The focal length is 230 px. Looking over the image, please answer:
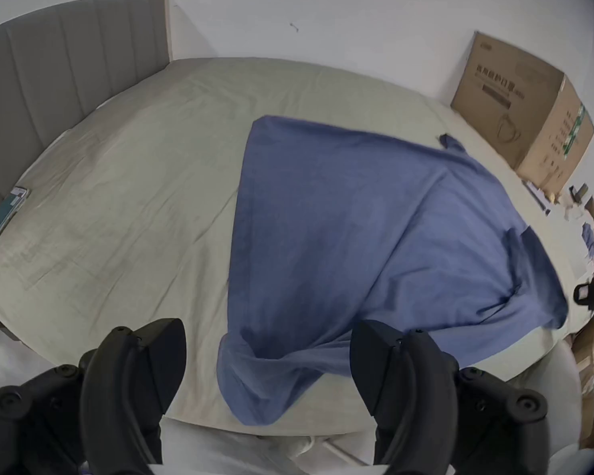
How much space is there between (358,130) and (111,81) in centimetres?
72.2

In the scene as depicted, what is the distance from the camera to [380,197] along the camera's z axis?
12.17 inches

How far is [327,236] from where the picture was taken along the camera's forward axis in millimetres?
250

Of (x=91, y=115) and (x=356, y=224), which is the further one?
(x=91, y=115)

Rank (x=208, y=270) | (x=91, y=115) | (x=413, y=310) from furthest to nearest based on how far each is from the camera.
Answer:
(x=91, y=115), (x=413, y=310), (x=208, y=270)

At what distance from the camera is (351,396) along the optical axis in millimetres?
165

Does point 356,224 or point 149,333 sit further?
point 356,224

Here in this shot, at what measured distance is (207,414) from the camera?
130 mm

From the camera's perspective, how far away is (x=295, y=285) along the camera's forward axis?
0.212 meters

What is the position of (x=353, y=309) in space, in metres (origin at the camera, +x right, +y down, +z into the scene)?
(0.055, 0.069, 0.210)

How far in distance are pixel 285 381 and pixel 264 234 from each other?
5.76 inches

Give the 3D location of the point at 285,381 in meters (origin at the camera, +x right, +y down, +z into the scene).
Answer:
(-0.006, 0.119, 0.164)

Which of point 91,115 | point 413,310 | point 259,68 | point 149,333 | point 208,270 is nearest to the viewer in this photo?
point 149,333

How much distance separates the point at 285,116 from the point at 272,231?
11.77 inches

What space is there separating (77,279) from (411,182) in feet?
1.562

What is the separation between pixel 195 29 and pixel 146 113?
730mm

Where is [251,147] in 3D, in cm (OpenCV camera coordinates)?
(-6.9, -14.2, 33.4)

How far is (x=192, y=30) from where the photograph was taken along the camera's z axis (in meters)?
0.660

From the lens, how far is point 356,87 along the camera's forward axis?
66.6 cm

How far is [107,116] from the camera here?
358 mm

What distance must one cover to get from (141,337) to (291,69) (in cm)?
91.9

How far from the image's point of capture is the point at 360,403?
163 millimetres

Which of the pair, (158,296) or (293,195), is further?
(293,195)
